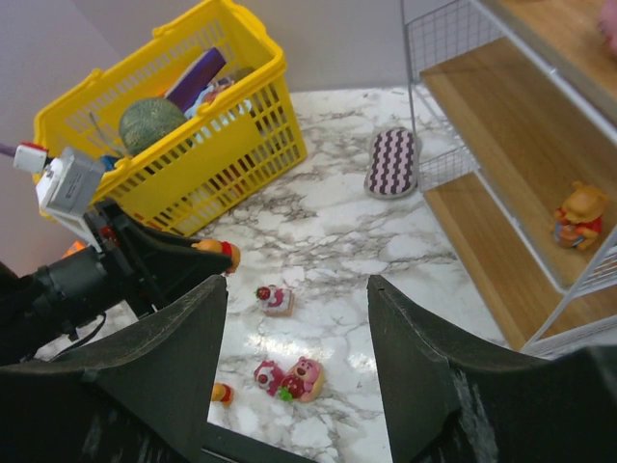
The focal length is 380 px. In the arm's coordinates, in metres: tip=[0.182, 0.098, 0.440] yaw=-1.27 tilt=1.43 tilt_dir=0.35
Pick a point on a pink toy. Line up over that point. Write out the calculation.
Pink toy: at (268, 375)
Going straight down, the gripper lands at: (411, 409)
Error right in the picture ~ -0.184 m
Error up in the picture ~ 0.047 m
Picture right, in the arm's axes = (cos(yaw), sin(yaw)) = (cos(-1.27), sin(-1.27)) = (0.296, -0.955)
Picture up, in the arm's axes = (-sin(yaw), cos(yaw)) = (0.955, 0.296)
Move = error right * picture right + error up * picture up = -0.184 * (0.296, -0.955) + 0.047 * (0.955, 0.296) = (-0.010, 0.190) m
Goal = tip + move = (0.182, 0.098) + (-0.010, 0.190) = (0.172, 0.288) m
Length of the move = sqrt((-0.010)**2 + 0.190**2) = 0.190 m
Lined up before moving (within 0.02 m)? 0.190 >= 0.02, so no
